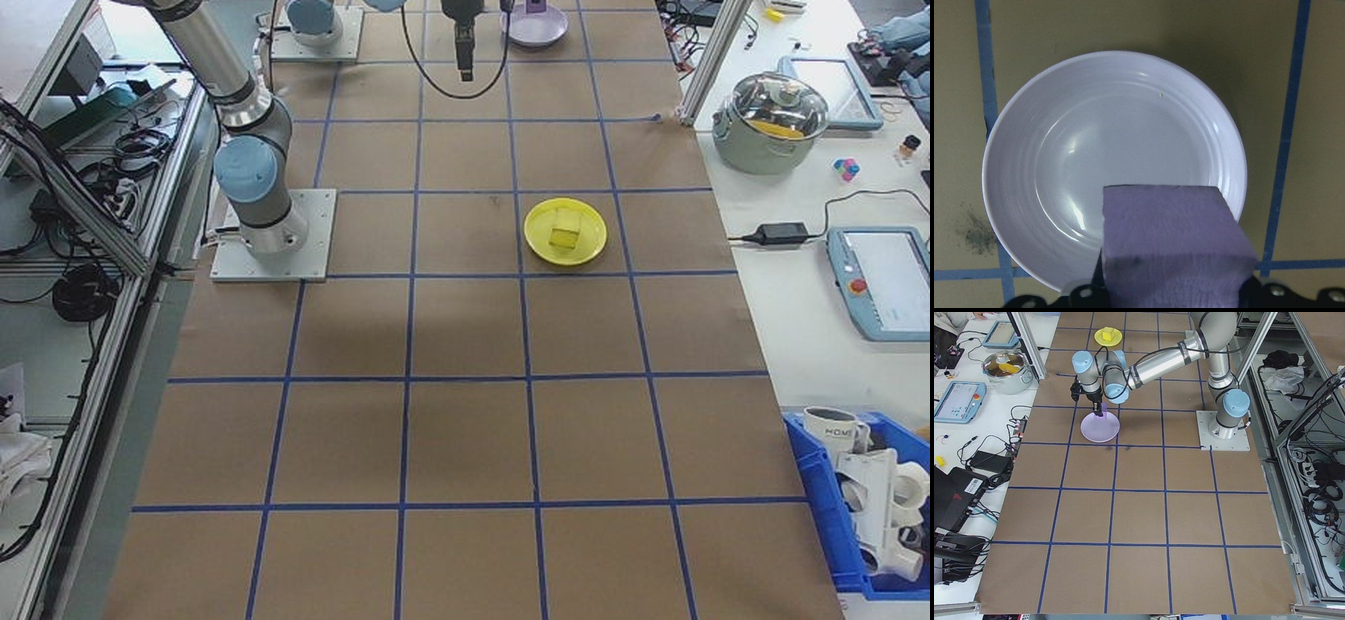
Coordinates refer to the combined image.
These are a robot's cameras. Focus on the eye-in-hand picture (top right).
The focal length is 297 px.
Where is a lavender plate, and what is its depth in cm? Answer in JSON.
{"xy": [1050, 167], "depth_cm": 24.0}
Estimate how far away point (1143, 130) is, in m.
0.241
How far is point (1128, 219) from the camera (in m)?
0.134
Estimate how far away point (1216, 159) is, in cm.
24.6
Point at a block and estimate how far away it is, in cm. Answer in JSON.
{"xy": [1174, 246], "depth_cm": 11.9}
